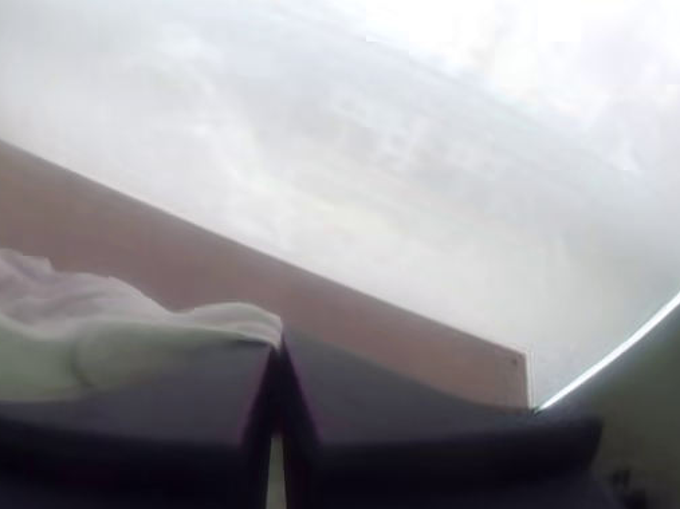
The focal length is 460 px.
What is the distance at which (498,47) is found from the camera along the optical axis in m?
0.49

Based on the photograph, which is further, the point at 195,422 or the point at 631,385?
the point at 631,385

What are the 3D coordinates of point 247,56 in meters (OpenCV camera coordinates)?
(-0.117, -0.259, 0.555)

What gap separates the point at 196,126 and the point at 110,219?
221 mm

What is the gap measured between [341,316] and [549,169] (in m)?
0.35

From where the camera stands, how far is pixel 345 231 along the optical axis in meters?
0.72

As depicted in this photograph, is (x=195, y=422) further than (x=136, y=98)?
No

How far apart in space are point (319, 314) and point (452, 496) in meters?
0.47

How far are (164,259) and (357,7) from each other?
369mm

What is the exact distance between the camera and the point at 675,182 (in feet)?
1.74

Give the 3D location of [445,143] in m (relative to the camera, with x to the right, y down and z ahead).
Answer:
(0.143, -0.144, 0.591)

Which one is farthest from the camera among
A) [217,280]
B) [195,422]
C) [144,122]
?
[144,122]

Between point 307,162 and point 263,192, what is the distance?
9.3cm

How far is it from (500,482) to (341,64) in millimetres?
571

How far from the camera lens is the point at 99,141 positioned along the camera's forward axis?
26.40 inches

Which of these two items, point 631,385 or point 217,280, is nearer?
point 217,280

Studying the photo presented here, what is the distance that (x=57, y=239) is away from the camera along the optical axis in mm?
431

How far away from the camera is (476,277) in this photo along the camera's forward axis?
28.64 inches

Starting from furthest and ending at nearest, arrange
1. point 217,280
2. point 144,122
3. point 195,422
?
point 144,122 > point 217,280 > point 195,422

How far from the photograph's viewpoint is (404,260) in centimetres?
73.3

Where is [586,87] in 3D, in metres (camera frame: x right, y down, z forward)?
(0.319, -0.201, 0.496)

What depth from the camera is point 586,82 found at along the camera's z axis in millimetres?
491

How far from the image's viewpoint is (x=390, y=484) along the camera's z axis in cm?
4.0
